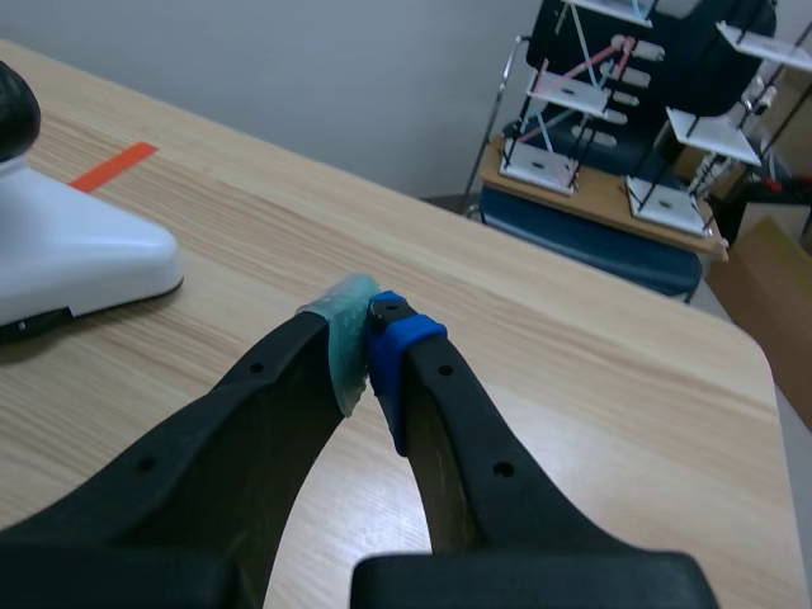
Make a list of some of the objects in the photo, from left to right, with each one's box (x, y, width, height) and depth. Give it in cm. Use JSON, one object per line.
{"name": "white and black device", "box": [0, 62, 183, 281], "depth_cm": 27.0}
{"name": "wooden board", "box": [0, 43, 806, 566], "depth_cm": 32.3}
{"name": "orange tape strip", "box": [70, 142, 87, 51], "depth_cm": 41.2}
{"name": "dark blue chair", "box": [463, 0, 313, 302], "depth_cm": 94.9}
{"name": "wooden board", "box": [480, 136, 247, 124], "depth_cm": 98.2}
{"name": "white shelf rack", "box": [500, 142, 75, 52], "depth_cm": 100.9}
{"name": "white shelf rack", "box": [527, 72, 82, 46], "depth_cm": 90.3}
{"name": "white shelf rack", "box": [627, 176, 81, 60], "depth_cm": 96.1}
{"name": "white shelf rack", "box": [666, 108, 95, 58], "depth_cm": 87.0}
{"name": "cardboard box", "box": [672, 147, 71, 52], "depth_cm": 108.0}
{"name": "cardboard box", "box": [707, 218, 105, 212], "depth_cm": 135.2}
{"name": "white shelf rack", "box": [717, 22, 95, 50], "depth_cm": 85.3}

